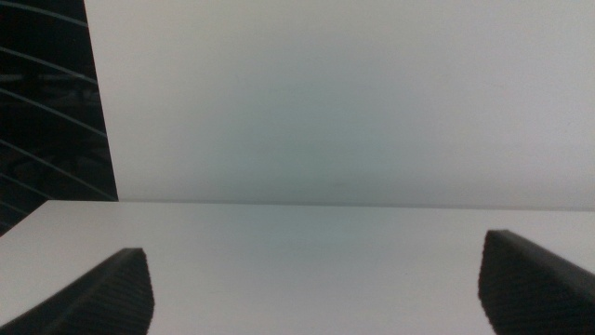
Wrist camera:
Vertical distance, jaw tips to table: 20.7 cm
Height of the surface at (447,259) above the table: 0.0 cm
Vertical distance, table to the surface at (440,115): 12.4 cm
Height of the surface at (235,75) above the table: 17.4 cm
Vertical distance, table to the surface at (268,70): 18.2 cm
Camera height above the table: 27.9 cm
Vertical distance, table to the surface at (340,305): 0.0 cm
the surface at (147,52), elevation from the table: 20.2 cm
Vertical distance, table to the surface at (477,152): 6.8 cm
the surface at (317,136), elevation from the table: 8.9 cm
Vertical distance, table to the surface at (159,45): 21.2 cm
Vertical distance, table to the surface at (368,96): 14.9 cm
